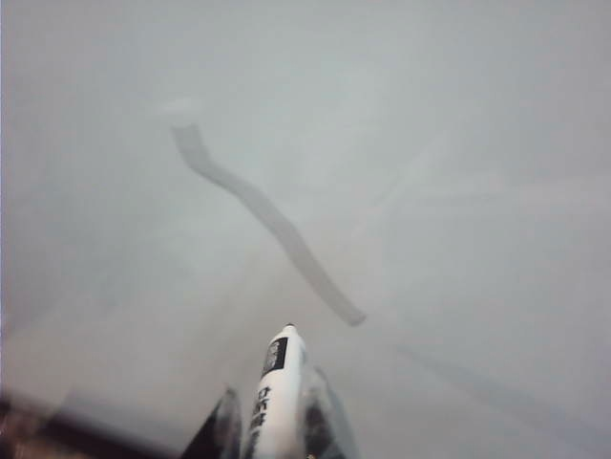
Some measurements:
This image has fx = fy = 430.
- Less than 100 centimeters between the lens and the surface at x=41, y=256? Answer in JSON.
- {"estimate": true}
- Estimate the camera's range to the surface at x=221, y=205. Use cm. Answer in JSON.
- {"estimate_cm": 53.3}
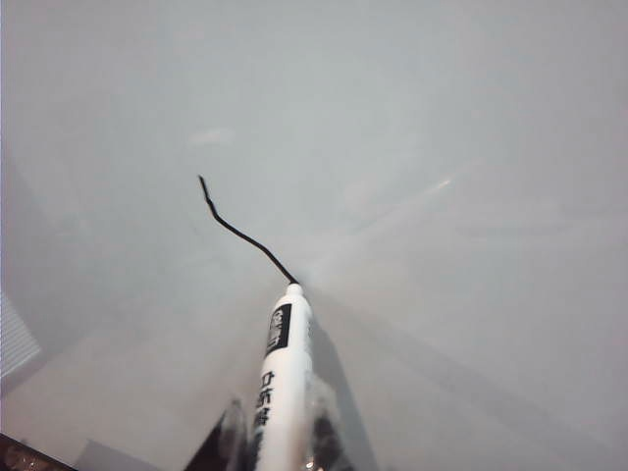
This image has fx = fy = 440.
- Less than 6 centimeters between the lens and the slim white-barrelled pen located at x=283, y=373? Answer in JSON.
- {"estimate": false}
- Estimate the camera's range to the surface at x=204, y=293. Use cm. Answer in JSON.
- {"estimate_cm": 25.8}
